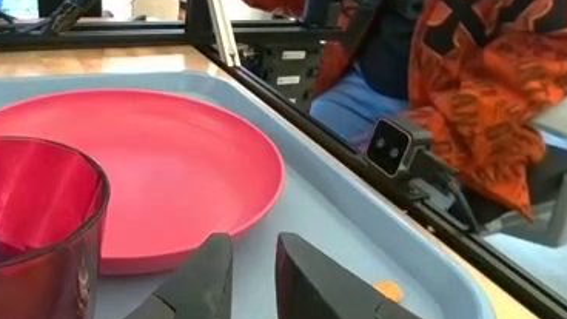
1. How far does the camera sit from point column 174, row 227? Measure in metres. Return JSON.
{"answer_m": 0.396}
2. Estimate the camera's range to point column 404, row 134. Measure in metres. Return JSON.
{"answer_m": 0.462}
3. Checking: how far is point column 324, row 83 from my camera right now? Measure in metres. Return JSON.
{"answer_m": 1.048}
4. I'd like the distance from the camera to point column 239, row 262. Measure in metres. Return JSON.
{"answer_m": 0.371}
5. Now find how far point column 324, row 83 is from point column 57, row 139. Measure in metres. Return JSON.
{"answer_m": 0.682}
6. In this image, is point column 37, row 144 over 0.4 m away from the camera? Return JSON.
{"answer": false}
